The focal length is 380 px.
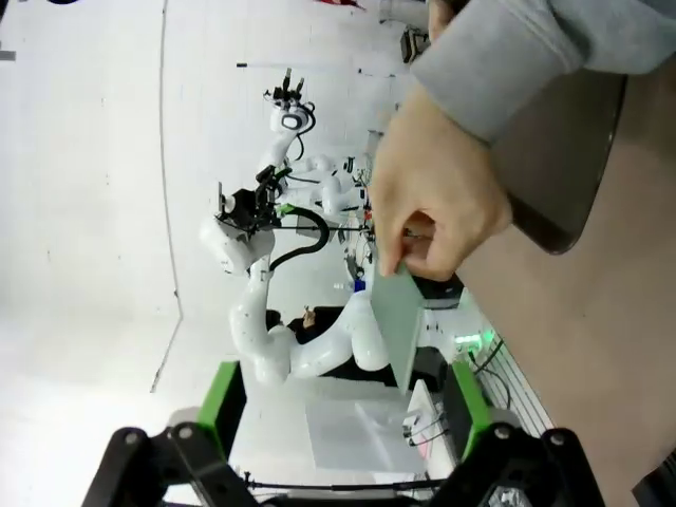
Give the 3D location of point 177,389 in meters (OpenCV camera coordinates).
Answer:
(-1.380, 1.092, 2.970)

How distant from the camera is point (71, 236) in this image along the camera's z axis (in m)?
3.17

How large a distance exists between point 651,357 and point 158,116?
3.41 m

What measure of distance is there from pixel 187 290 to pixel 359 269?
203.9cm

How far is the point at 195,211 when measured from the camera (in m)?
3.30

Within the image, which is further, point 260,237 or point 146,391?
point 146,391

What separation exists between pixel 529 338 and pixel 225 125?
9.716 ft

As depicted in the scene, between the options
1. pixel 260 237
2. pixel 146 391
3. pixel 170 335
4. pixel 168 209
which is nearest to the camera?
pixel 260 237

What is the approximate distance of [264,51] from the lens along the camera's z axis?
2700mm

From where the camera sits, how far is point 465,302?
1.15 metres

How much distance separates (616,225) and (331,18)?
2.97 metres

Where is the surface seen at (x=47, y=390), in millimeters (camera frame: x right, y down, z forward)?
(-2591, 1133, 2534)

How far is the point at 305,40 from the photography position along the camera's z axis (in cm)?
270.0

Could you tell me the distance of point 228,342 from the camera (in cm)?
362.4

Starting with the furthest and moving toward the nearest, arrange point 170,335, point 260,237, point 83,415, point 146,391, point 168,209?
point 170,335 > point 168,209 > point 146,391 > point 83,415 > point 260,237

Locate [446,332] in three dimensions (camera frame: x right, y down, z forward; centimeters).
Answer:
(31.0, 19.5, 103.6)

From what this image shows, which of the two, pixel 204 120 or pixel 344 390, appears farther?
pixel 344 390

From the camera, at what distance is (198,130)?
2.94 metres

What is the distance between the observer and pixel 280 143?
5.677ft

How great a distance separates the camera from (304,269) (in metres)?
3.69

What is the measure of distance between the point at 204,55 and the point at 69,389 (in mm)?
3098

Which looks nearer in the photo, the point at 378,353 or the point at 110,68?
the point at 378,353

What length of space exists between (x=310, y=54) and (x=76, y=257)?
3.02m
